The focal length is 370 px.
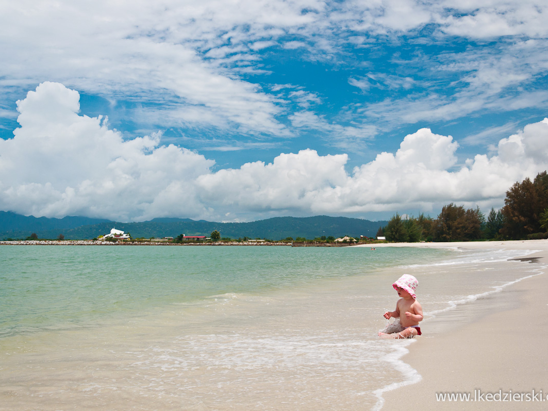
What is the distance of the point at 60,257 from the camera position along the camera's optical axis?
52882 mm

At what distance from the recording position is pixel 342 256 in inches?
2134

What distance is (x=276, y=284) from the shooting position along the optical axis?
1734cm

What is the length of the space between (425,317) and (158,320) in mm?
6253

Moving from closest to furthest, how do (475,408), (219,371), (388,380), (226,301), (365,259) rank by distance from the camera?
1. (475,408)
2. (388,380)
3. (219,371)
4. (226,301)
5. (365,259)

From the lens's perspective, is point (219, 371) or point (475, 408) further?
point (219, 371)

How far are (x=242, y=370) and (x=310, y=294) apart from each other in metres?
8.65

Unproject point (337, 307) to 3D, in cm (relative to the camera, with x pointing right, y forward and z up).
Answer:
(169, 980, -273)

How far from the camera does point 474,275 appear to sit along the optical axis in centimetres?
1589

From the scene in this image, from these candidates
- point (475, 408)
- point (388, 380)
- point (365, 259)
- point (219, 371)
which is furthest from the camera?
point (365, 259)

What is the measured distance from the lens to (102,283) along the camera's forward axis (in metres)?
19.2

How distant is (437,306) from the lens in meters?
9.05

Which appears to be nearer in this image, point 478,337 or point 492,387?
point 492,387

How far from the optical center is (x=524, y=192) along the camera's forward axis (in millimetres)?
73205

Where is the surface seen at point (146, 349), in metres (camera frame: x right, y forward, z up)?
(-2.15, 6.21, -2.44)

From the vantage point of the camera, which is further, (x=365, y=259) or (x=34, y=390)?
(x=365, y=259)

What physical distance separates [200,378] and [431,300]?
7.49 m

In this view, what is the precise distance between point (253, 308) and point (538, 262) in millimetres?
17452

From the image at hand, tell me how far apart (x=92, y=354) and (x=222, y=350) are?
2.17 m

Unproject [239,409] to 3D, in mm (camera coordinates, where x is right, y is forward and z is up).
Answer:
(-332, 3537, -1963)

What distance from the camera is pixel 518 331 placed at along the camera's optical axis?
542 centimetres

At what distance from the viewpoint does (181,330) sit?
25.8ft

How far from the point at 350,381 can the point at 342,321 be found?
153 inches
